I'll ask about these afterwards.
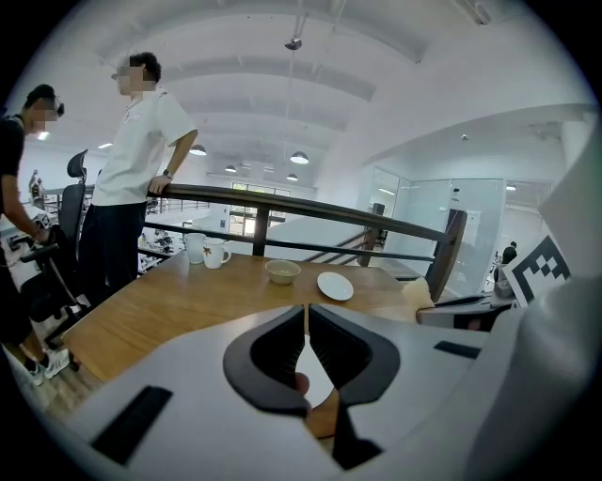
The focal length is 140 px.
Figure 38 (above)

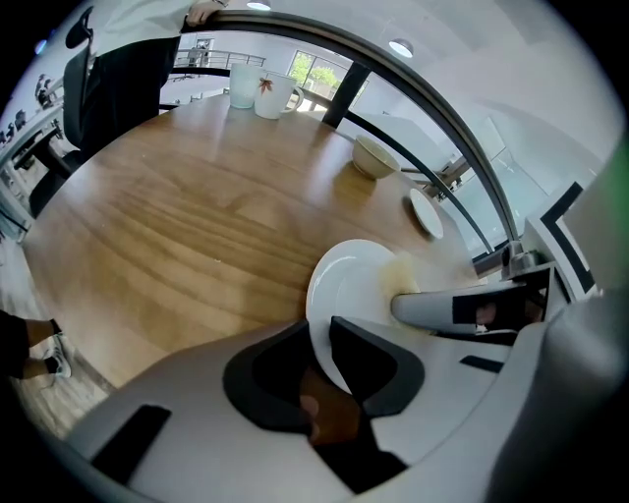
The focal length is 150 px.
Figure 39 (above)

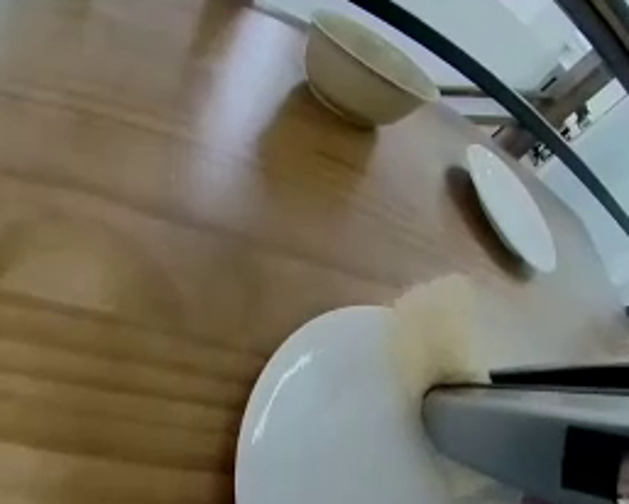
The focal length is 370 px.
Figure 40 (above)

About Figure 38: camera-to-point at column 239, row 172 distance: 4.45 meters.
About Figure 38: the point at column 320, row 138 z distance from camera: 3.45 meters.
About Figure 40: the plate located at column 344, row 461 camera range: 0.11 meters.
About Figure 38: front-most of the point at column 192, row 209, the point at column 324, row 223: The point at column 324, row 223.
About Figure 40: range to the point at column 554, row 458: 0.09 meters.
